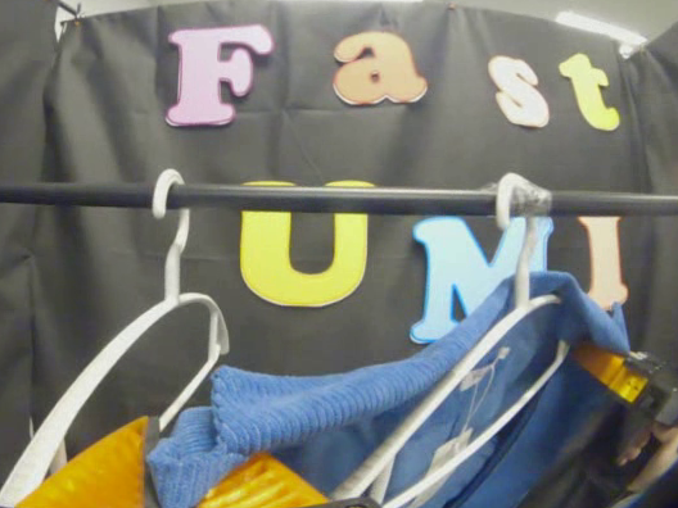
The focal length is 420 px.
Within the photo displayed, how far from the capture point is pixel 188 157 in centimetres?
95.4

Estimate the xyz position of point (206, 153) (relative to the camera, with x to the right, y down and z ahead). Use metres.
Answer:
(-0.328, -0.290, 0.966)

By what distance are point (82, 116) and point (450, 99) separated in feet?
3.343

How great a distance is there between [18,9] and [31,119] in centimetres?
41.7

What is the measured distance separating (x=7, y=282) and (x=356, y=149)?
96.3 centimetres

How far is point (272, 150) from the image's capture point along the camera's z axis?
3.274ft

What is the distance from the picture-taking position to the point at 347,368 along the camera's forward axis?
3.232 ft

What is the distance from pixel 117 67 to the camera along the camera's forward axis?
2.929 feet

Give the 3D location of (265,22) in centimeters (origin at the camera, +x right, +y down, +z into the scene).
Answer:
(-14.7, -72.8, 97.4)

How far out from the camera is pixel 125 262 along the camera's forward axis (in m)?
0.881

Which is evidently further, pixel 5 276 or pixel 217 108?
pixel 217 108

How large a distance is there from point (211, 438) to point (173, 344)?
2.858 ft

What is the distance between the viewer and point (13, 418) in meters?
0.739

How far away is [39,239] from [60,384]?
0.453 meters

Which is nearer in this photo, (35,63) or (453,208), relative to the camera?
(453,208)

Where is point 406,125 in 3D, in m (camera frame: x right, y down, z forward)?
(0.201, -0.367, 1.043)

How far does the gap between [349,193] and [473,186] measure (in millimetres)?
909

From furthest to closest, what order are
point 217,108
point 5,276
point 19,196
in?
1. point 217,108
2. point 5,276
3. point 19,196

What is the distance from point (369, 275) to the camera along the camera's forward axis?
1007 millimetres

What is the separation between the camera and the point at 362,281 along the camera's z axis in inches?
39.51

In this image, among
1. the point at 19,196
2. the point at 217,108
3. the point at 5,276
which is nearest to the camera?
the point at 19,196

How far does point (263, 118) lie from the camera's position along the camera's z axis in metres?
0.988

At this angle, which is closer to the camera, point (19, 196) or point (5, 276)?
point (19, 196)
